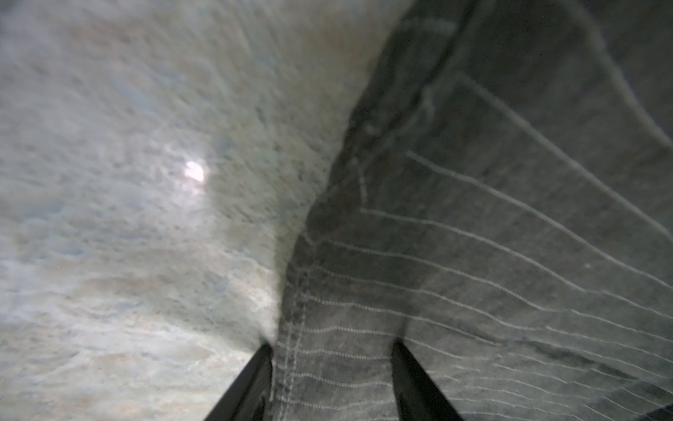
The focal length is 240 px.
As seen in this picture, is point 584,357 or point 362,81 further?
point 584,357

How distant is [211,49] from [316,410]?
0.144 metres

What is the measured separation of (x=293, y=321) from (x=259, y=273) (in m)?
0.023

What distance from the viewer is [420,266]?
75mm

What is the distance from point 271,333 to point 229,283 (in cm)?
2.8

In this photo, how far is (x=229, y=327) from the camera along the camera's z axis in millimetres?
82

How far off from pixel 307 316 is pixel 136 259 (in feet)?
0.167

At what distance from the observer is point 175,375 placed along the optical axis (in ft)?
0.311

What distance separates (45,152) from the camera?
0.150ft

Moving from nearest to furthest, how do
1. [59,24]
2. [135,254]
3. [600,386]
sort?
[59,24] → [135,254] → [600,386]

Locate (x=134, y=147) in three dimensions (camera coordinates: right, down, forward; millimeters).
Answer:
(-40, -12, 48)

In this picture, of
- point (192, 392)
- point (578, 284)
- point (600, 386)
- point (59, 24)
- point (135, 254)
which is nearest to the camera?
point (59, 24)

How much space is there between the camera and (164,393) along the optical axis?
102 mm

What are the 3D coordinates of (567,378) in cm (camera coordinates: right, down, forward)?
(12.7, 8.6, 13.3)

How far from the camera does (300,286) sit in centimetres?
7.4

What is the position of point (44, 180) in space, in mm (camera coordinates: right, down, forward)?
(-60, -6, 49)

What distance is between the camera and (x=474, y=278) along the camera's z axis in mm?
81

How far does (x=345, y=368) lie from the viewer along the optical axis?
0.103 m

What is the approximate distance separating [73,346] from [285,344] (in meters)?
0.070

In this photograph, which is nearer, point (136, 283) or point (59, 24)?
point (59, 24)

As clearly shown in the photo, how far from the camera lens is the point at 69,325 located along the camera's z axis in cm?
7.2

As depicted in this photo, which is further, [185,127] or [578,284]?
[578,284]

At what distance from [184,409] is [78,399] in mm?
41
